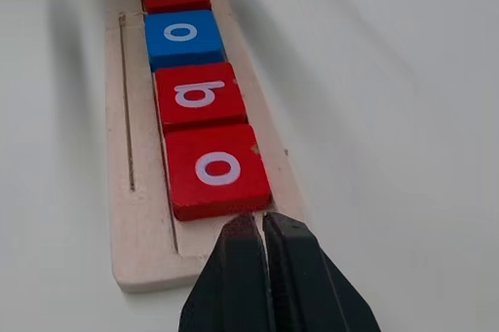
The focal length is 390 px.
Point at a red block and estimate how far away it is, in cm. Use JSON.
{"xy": [216, 170], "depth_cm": 12.4}
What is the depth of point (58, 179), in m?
0.143
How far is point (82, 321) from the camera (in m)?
0.115
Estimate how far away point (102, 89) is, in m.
0.167
